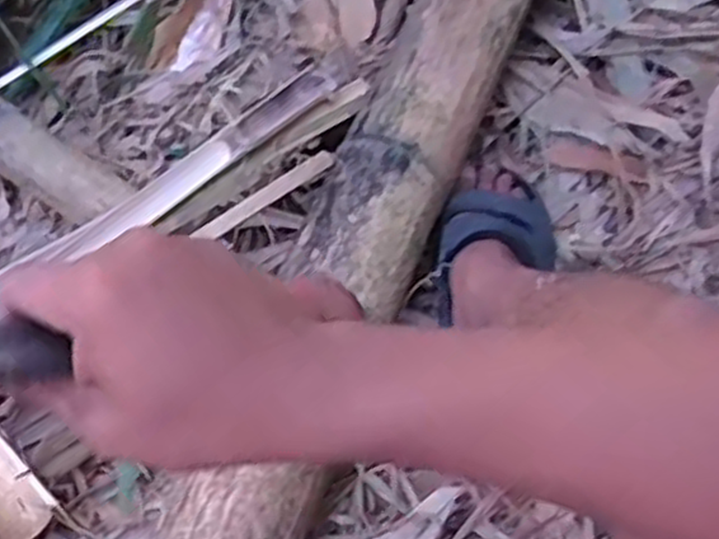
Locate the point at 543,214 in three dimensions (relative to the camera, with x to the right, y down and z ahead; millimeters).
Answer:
(177, -52, 856)

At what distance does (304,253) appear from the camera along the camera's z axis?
75.9 centimetres

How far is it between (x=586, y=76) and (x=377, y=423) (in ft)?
2.202

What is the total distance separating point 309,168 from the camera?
0.817 metres

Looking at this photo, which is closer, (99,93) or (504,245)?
(504,245)

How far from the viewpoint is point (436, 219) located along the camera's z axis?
2.639ft

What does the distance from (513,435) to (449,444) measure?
2.2cm

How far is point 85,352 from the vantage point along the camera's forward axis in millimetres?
289

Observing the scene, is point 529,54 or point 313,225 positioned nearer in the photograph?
point 313,225

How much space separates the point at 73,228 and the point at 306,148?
0.256m

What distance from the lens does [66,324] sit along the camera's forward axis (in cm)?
28.8

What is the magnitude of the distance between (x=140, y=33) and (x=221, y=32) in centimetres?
9.9

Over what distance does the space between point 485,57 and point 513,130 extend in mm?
104

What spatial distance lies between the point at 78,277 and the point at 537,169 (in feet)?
2.285

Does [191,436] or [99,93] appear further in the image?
[99,93]

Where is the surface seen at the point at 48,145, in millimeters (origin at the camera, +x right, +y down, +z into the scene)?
(-317, -125, 878)

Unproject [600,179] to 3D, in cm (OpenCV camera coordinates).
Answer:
(23.2, -8.5, 86.0)

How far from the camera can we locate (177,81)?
3.294ft

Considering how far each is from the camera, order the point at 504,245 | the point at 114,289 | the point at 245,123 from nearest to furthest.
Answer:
the point at 114,289
the point at 504,245
the point at 245,123

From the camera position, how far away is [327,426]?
0.297m

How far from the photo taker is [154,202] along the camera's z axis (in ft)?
2.748

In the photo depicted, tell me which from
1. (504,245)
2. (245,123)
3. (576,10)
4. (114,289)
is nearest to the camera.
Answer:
(114,289)

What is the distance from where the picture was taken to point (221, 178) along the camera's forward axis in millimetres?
837
